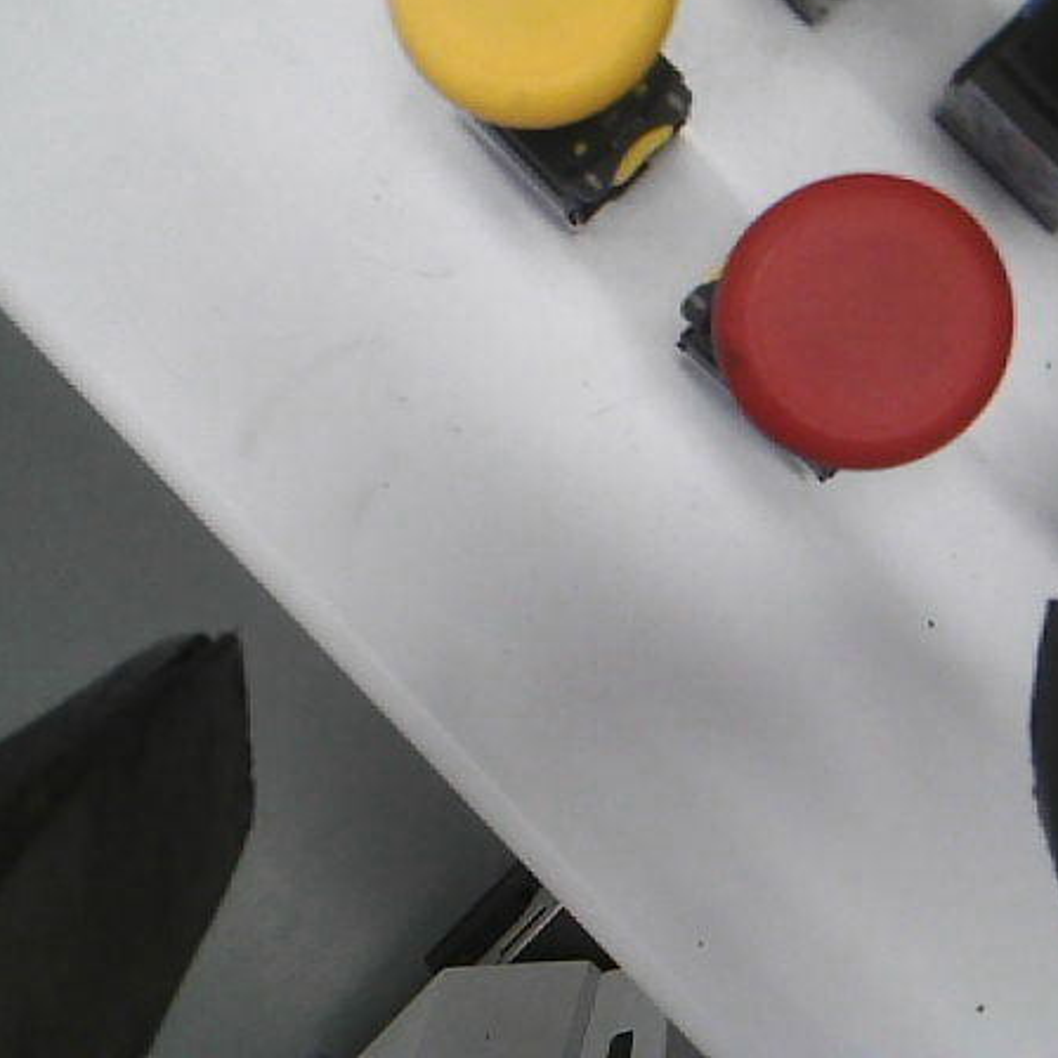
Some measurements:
[request] For a two-finger grasp, how wide is the red button at <863, 308> (inches)? Format: JSON
[reply] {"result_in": 1.5}
